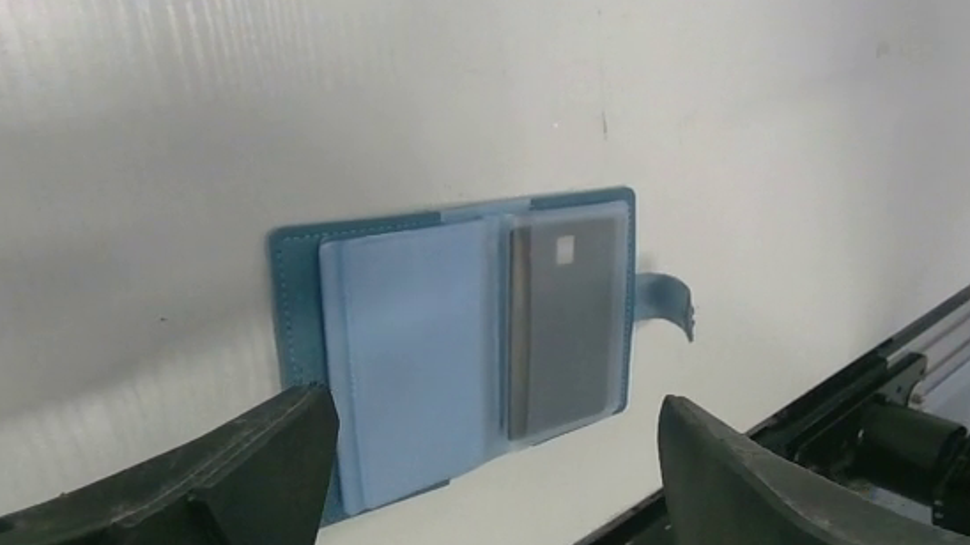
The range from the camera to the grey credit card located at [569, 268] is 27.2 centimetres.
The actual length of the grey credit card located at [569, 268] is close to 8.6 centimetres.
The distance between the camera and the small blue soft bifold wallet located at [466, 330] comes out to 24.7 centimetres.
